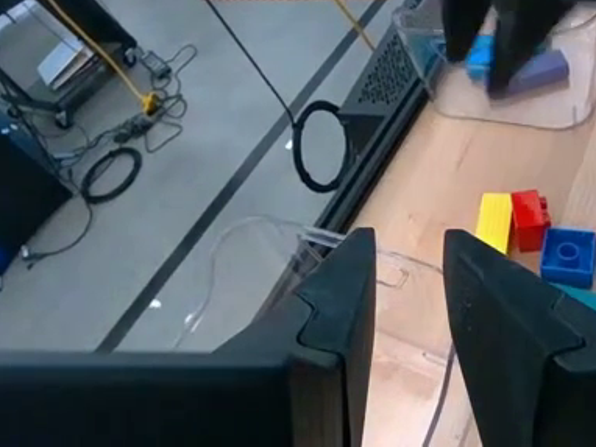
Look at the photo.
To centre the blue block near (568,243), which direction would be counterproductive to pan, left or right?
=> Left.
With columns numbered from the left edge, is the column shift that would bring the blue block near (568,243) to the centre positive or negative?
=> Negative.
